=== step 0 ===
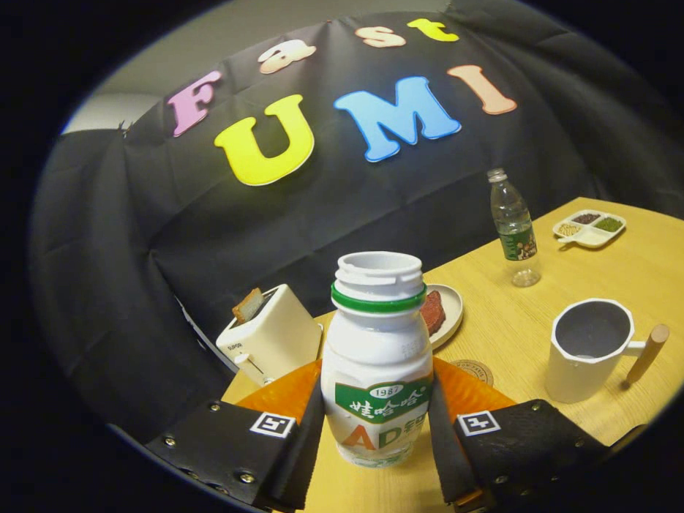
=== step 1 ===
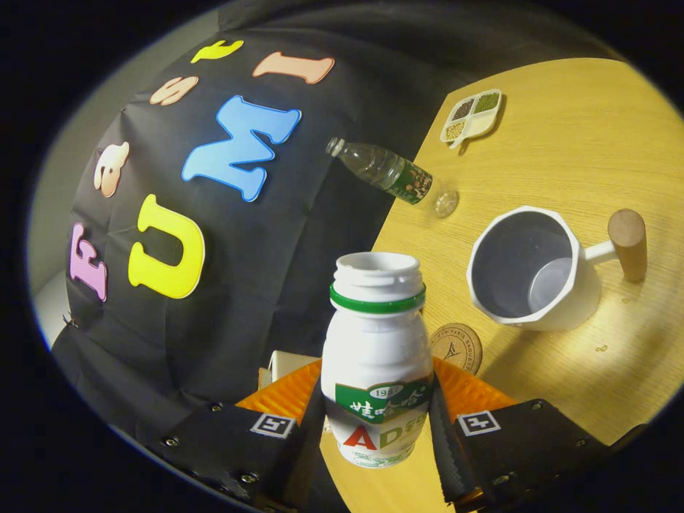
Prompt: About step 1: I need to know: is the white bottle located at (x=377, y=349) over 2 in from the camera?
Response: yes

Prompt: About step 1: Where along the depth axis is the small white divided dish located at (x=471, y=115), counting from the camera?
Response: around 14.2 in

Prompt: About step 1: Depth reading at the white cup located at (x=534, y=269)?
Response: around 5.6 in

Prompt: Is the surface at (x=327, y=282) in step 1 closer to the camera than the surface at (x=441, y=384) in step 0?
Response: no

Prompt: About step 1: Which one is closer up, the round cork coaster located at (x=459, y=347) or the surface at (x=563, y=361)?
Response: the surface at (x=563, y=361)

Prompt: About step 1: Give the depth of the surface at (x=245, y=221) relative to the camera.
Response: around 24.4 in

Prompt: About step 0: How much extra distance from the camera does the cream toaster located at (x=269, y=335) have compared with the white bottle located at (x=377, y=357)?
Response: around 9.7 in

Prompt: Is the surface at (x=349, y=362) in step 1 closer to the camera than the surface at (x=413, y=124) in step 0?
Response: yes

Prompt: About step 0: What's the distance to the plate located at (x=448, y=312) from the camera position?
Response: around 13.8 in

